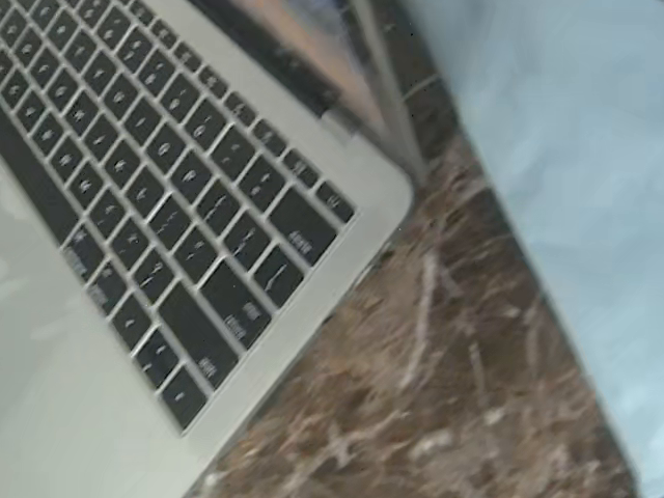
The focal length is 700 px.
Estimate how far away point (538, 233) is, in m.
0.211
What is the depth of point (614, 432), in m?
0.199
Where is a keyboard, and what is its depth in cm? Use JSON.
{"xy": [193, 219], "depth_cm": 28.0}
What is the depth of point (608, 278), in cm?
19.5
